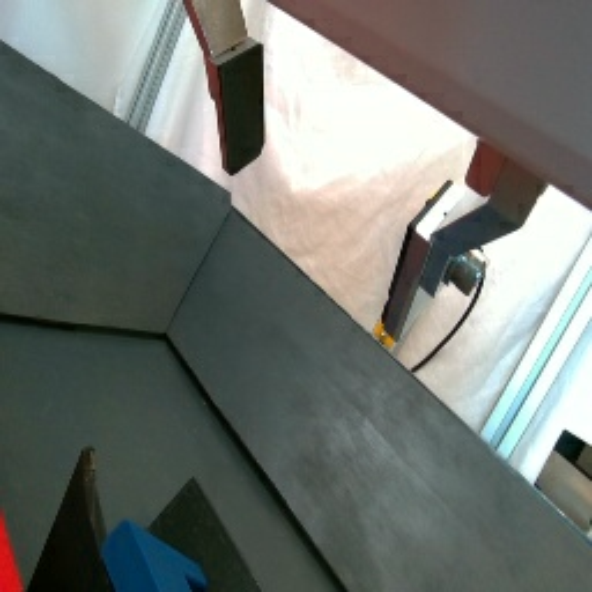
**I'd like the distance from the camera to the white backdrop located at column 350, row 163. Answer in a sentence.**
The depth of the white backdrop located at column 350, row 163 is 25 in.

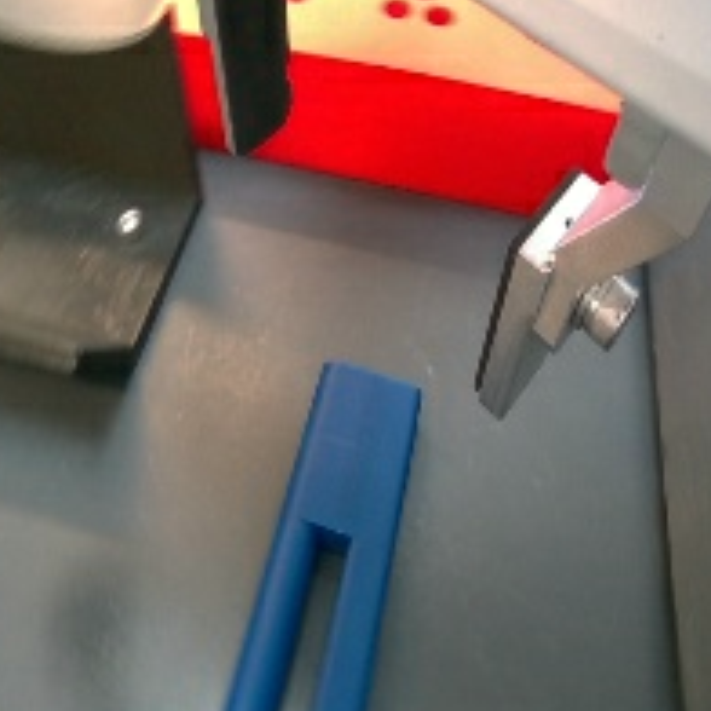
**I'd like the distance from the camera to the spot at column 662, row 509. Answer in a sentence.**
The depth of the spot at column 662, row 509 is 8 in.

